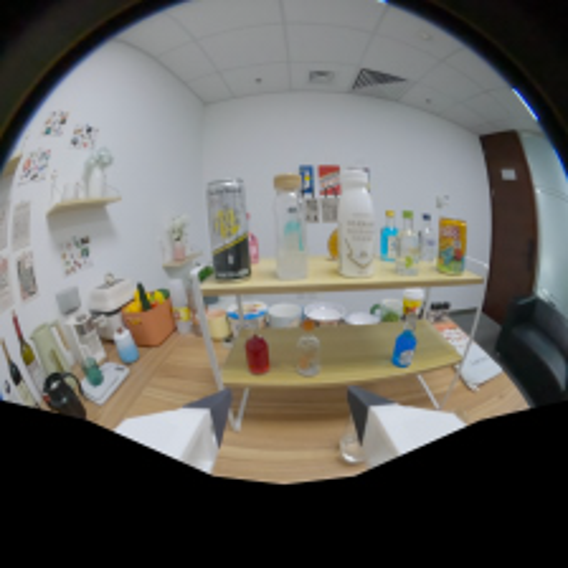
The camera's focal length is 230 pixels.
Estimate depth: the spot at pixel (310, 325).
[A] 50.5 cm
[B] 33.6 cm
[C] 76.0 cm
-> B
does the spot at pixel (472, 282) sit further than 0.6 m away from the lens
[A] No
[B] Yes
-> A
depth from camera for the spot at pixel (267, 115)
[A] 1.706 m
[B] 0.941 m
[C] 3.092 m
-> A
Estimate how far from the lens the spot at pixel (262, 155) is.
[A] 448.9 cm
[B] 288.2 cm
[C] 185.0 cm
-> C
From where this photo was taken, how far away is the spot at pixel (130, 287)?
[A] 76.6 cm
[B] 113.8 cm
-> A
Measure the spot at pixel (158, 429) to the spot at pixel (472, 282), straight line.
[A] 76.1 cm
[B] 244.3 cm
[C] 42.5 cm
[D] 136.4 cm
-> C
